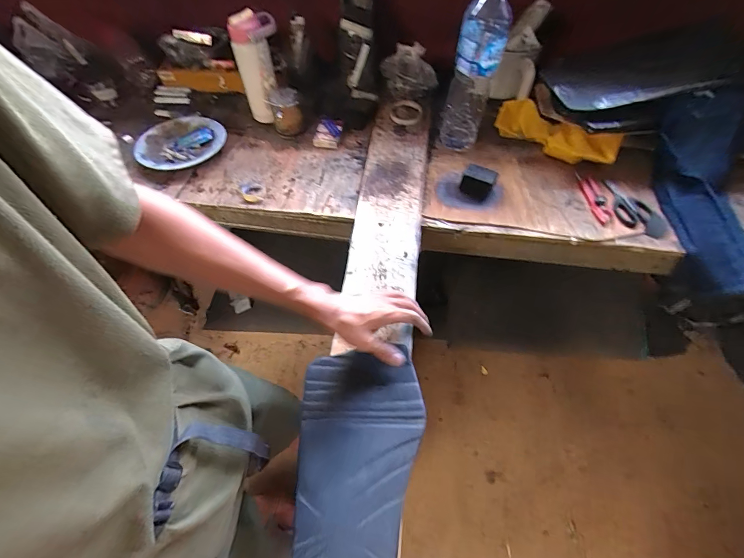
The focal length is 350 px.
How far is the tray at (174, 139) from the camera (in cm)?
81.1
